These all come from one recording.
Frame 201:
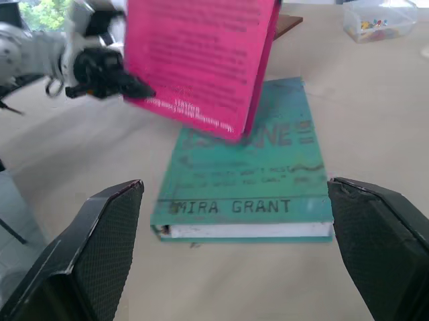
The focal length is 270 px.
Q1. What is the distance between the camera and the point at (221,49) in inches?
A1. 11

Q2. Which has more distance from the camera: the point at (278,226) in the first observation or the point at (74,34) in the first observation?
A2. point at (74,34) in the first observation

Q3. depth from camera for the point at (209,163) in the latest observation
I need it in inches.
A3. 12

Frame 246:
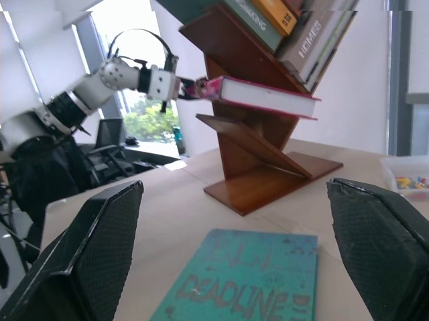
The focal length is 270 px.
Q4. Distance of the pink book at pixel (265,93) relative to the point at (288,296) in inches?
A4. 11

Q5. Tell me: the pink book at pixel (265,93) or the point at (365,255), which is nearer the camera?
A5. point at (365,255)

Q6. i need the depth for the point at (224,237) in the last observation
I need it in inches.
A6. 16

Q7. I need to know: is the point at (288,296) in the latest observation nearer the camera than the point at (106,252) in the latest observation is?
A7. no

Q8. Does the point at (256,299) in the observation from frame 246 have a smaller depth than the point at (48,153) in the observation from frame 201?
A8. yes

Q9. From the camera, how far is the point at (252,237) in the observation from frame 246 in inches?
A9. 16

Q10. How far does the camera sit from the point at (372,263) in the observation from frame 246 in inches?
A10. 3

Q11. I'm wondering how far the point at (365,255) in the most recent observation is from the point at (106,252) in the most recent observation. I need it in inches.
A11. 3

